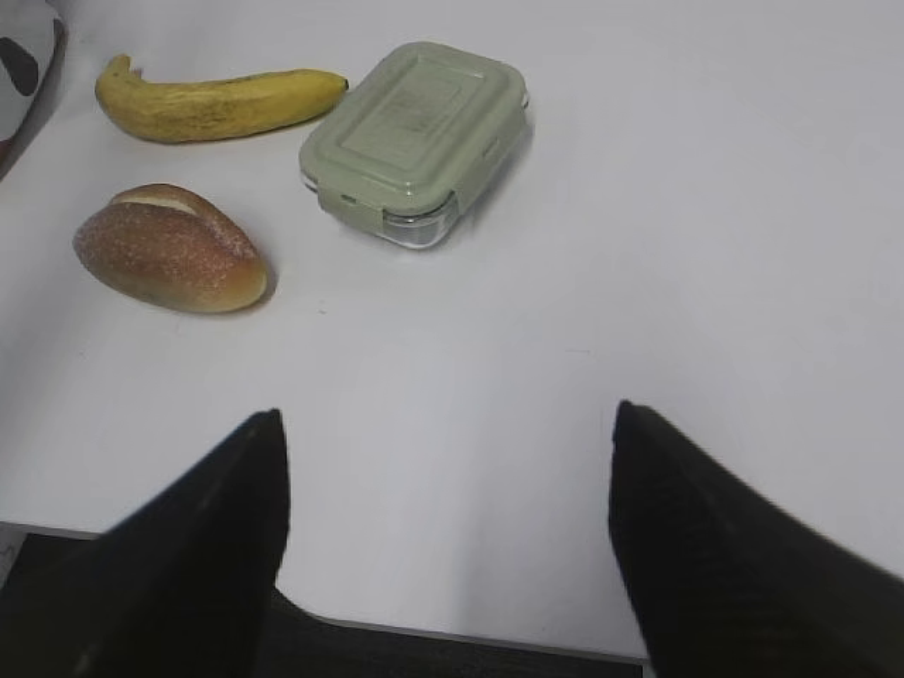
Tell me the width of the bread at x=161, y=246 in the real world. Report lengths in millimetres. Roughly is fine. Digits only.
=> 65
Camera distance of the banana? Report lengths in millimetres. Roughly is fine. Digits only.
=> 475
